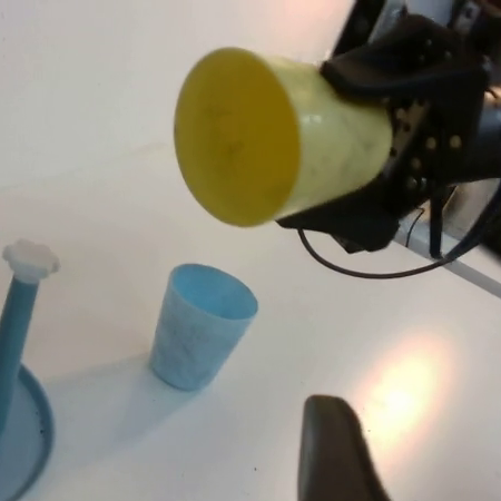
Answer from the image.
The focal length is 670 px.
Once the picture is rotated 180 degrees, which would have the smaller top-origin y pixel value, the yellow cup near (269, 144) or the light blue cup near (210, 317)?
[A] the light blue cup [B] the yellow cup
[A]
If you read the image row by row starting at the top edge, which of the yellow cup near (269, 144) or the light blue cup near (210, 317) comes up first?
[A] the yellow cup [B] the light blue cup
[A]
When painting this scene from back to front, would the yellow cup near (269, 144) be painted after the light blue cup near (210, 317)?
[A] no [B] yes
[B]
